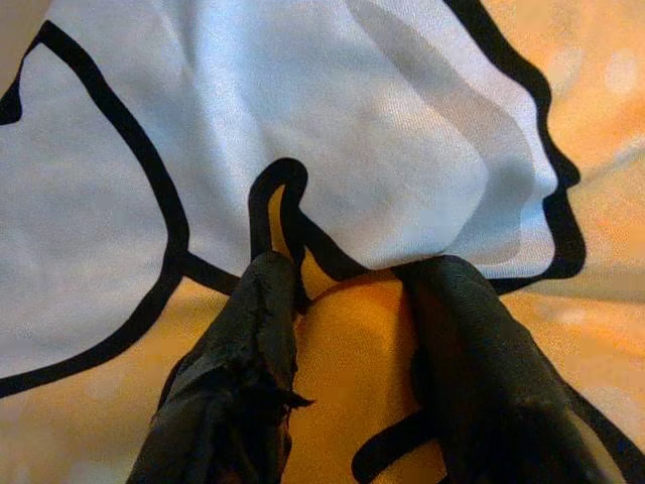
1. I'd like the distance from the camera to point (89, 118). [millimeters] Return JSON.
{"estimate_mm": 119}
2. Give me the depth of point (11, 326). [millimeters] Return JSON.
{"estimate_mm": 118}
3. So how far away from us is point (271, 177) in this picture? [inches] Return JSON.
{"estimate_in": 4.0}
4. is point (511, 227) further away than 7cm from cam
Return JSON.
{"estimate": true}
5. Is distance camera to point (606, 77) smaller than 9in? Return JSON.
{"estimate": true}
